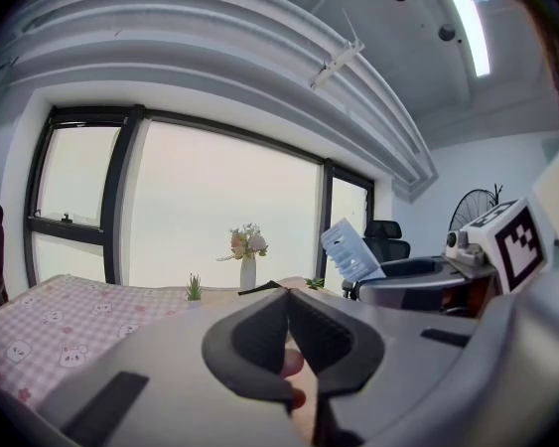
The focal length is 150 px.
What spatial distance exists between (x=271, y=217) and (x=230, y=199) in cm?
36.3

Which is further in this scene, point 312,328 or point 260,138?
point 260,138

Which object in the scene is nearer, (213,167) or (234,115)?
(234,115)

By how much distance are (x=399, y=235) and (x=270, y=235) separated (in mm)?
1176

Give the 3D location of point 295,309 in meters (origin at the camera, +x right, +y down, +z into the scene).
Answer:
(0.011, 0.062, 0.100)

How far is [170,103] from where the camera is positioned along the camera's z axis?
27.26 inches

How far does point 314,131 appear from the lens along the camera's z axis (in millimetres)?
996

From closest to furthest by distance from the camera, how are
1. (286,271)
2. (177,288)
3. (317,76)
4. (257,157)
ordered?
(177,288)
(317,76)
(257,157)
(286,271)

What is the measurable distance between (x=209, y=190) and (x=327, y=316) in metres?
1.130

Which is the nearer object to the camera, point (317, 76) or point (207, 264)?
point (317, 76)

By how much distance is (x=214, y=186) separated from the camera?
40.92 inches

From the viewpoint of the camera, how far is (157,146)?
2.712 ft

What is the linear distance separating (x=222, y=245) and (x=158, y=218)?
0.496 m

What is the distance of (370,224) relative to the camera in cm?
130.6

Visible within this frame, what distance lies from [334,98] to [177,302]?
4.963 ft

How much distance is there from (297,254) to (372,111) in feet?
4.566

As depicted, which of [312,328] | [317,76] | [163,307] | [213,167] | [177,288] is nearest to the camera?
[312,328]

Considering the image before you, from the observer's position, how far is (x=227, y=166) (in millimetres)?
1072

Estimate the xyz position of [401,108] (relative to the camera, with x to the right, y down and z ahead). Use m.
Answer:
(0.922, -0.864, 0.745)

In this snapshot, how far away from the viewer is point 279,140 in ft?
3.851

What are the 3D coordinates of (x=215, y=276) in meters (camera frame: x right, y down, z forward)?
(-0.480, 0.404, 1.069)

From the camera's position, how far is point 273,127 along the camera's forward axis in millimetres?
989

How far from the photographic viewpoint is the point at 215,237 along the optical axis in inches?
41.76
